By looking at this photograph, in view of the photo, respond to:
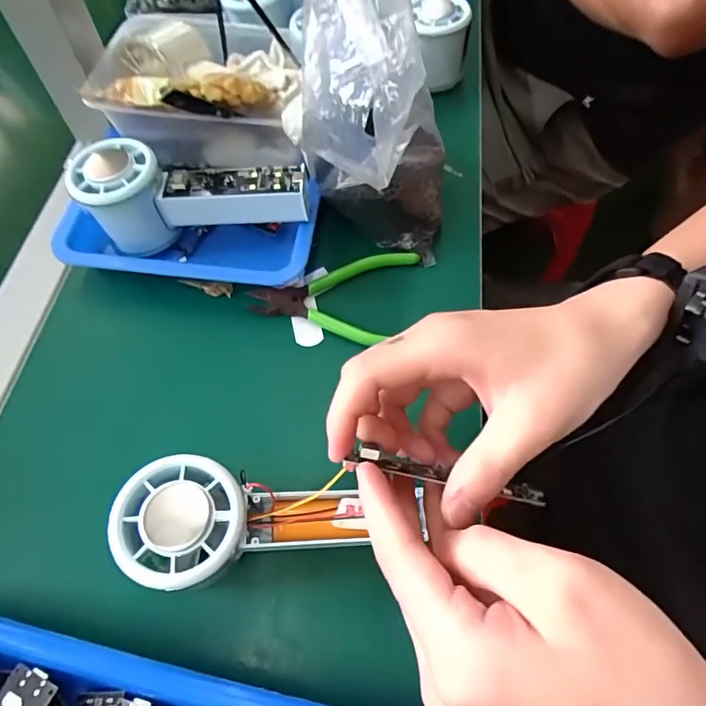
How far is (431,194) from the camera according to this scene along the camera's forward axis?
34.4cm

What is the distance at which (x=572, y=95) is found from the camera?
1.997 ft

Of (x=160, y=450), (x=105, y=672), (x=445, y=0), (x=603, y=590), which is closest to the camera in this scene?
(x=603, y=590)

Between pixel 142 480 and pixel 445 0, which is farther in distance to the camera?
pixel 445 0

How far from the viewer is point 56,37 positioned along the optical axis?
32.9 cm

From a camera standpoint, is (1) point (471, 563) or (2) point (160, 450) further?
(2) point (160, 450)

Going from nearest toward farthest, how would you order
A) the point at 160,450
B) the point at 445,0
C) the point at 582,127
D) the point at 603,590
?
the point at 603,590
the point at 160,450
the point at 445,0
the point at 582,127

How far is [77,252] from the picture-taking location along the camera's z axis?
0.32 metres

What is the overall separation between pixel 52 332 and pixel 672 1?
0.55m

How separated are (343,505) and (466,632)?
0.11 m

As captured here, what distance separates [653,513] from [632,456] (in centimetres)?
3.4

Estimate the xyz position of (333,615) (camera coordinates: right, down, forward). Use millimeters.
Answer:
(-10, 137, 250)

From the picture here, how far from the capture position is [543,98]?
607mm

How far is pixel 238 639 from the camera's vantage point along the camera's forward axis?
0.25m

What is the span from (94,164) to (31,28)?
11.0 cm

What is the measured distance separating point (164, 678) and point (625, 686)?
0.19m

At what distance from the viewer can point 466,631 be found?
0.485 ft

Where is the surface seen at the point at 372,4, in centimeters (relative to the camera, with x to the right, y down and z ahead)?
(0.9, -16.3, 22.3)

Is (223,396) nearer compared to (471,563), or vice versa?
(471,563)

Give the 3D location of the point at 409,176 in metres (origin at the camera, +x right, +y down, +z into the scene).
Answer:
(0.039, -0.122, 0.332)

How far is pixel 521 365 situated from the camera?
0.20 meters

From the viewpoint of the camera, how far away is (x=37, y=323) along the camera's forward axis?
1.057 feet

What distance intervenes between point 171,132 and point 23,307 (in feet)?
0.53
